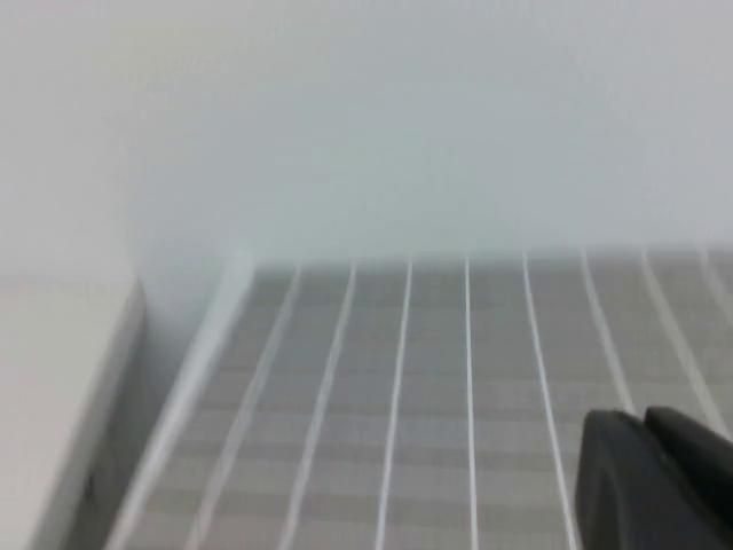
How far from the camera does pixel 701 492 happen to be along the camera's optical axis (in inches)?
3.43

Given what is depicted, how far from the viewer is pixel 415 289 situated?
1.869 feet

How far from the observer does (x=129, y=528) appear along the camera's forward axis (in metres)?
0.378

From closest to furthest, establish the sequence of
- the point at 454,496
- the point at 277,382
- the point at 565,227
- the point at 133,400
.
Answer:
1. the point at 454,496
2. the point at 277,382
3. the point at 565,227
4. the point at 133,400

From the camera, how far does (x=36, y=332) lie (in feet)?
1.821

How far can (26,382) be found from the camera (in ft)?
1.644

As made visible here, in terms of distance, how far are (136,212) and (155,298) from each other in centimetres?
8.7

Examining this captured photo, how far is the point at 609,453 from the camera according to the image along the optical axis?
0.308 ft

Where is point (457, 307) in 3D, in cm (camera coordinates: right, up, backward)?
(7.5, -1.9, -54.2)

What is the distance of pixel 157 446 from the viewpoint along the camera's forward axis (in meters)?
0.431

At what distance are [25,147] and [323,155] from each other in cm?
24.2

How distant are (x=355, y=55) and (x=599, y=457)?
0.460 m

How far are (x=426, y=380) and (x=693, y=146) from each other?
280mm

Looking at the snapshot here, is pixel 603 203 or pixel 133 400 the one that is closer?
pixel 603 203

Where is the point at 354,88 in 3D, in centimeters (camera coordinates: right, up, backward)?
(-0.6, 14.9, -52.9)

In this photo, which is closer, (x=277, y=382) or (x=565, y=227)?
(x=277, y=382)

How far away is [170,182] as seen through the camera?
58.0cm

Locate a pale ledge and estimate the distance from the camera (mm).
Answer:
(58,378), 502 mm
